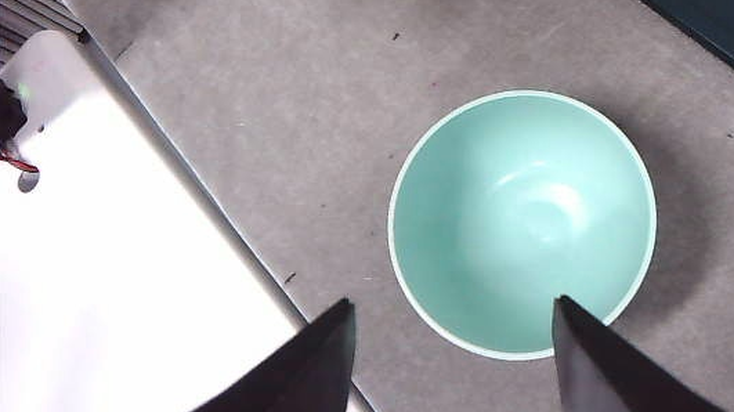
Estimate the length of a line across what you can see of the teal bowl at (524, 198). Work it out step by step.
True size: about 12.5 cm
Opposite edges: (402, 287), (639, 157)
Apparent size = sqrt((639 - 402)^2 + (287 - 157)^2) = 270 px
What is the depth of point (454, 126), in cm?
31.8
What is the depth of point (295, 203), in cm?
37.4
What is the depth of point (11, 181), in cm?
44.6
